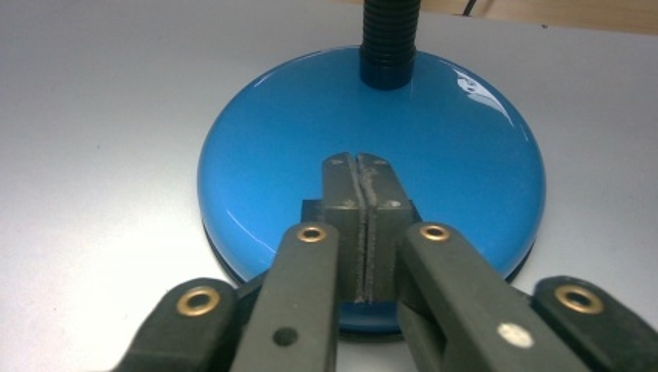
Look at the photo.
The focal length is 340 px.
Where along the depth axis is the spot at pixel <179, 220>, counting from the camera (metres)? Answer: That's 0.145 m.
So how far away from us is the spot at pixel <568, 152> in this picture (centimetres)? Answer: That's 15.9 cm.
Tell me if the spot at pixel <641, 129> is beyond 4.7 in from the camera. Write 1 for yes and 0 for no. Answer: 1
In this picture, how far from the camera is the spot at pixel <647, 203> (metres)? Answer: Maybe 0.142 m.
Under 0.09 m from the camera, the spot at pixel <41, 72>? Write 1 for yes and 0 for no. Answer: 0
